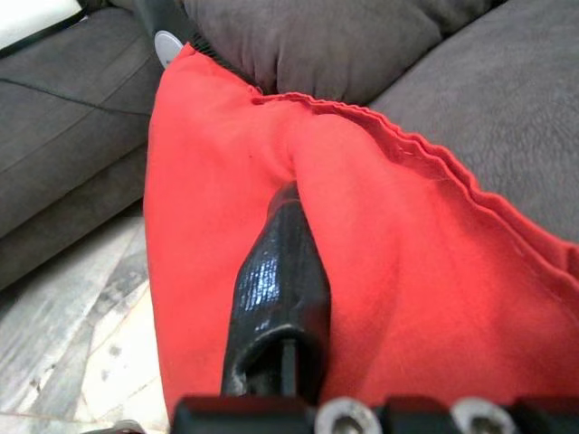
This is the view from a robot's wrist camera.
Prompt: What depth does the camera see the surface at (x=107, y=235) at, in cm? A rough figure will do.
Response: 104 cm

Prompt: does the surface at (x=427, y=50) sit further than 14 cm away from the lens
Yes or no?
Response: yes

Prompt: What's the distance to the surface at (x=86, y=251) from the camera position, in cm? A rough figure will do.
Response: 103 cm

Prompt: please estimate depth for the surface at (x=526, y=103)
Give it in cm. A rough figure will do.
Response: 23 cm

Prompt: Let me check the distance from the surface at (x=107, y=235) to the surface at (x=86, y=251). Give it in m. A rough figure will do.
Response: 0.07 m

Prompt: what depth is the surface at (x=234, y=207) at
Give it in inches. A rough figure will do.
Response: 5 in

